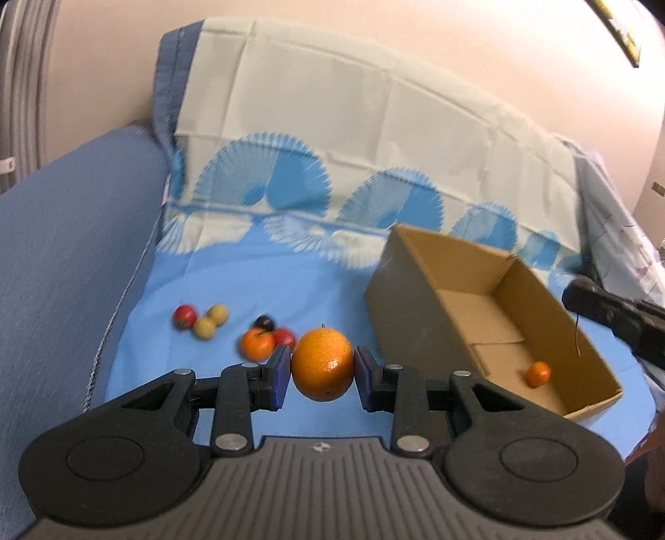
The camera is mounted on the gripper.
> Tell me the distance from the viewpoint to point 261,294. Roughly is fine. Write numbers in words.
four hundred forty-seven millimetres
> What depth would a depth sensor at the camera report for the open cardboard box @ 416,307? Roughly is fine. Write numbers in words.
three hundred fifty-six millimetres
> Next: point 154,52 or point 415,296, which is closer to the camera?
point 415,296
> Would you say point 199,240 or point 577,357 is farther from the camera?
point 199,240
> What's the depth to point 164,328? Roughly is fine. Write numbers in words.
three hundred forty-seven millimetres
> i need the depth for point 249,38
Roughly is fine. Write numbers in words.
four hundred fifty millimetres
